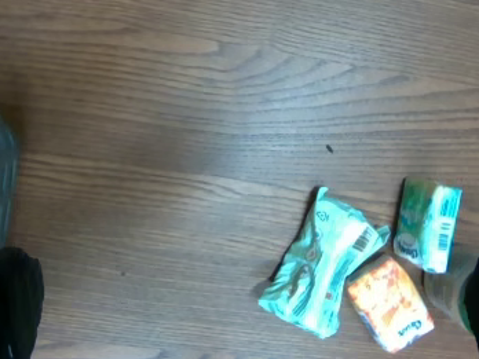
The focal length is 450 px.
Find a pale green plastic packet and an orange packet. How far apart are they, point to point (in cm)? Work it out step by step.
Pale green plastic packet: pixel (337, 241), depth: about 39.5 cm
Orange packet: pixel (383, 295), depth: about 40.4 cm
Gap across the image: about 6.7 cm
Depth gap = 40.4 - 39.5 = 0.9 cm
Total distance = sqrt(gap across the image^2 + depth gap^2) = sqrt(6.7^2 + 0.9^2) = 6.8 cm
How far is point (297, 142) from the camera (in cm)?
42.1
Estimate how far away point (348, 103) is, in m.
0.428
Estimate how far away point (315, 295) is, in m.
0.385
